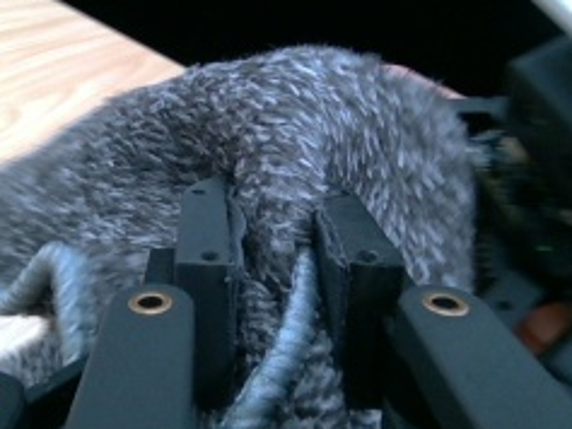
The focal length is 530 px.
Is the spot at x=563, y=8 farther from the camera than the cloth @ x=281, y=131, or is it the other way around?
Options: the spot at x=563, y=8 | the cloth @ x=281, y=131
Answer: the spot at x=563, y=8
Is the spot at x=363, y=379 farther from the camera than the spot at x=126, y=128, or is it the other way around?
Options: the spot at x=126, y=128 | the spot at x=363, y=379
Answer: the spot at x=126, y=128
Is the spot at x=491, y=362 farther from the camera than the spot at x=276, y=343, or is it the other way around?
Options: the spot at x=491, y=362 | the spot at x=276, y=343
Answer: the spot at x=276, y=343
